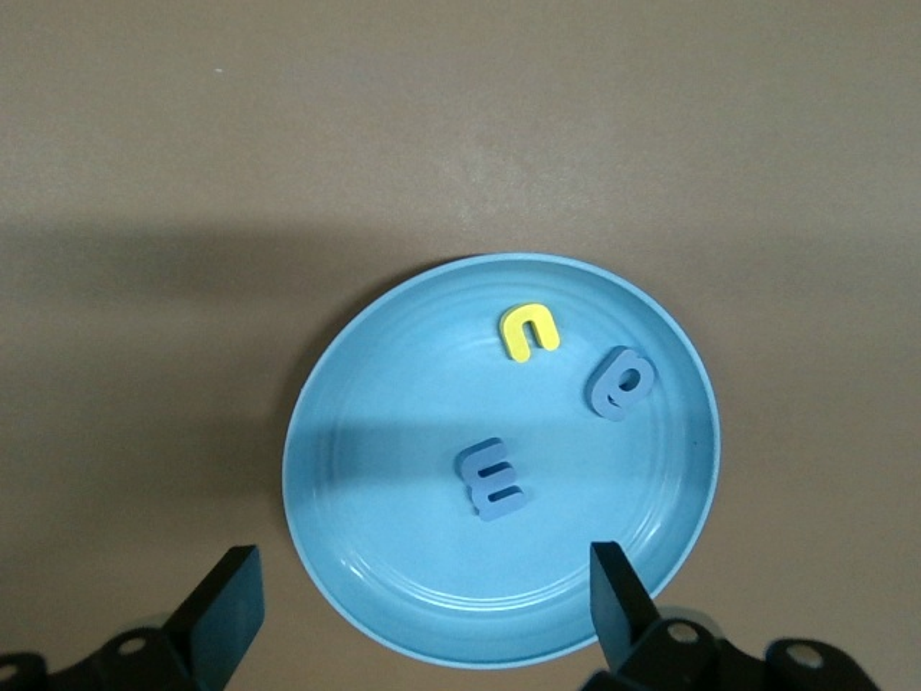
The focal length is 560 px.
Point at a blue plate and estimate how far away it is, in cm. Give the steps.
Position in the image: (418, 382)
Edges: (322, 591), (677, 327)
Span in pixels = √((677 - 322)² + (591 - 327)²) = 442 px
Real span ≈ 19.6 cm
Distance = focal length · real span / span in pixels = 560 · 19.6 / 442 = 24.8 cm
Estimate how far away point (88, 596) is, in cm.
25.6
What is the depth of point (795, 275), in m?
0.274
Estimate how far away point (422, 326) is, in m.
0.243
